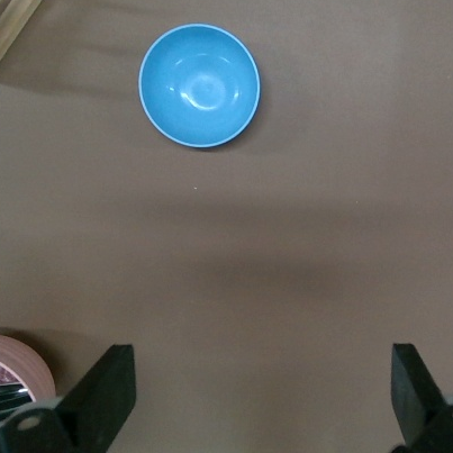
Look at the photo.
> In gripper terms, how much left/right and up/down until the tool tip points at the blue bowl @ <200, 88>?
Left by 10.1 cm and up by 15.0 cm.
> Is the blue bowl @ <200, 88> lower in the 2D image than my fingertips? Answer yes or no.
No.
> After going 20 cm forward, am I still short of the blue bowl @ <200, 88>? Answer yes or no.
Yes.
